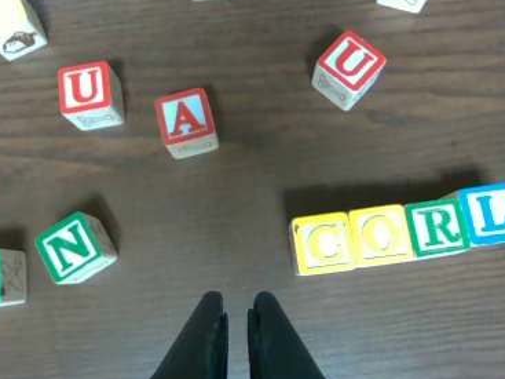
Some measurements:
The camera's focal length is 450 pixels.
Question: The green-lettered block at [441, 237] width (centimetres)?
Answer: 2.8 centimetres

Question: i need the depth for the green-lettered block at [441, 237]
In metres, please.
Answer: 0.232 metres

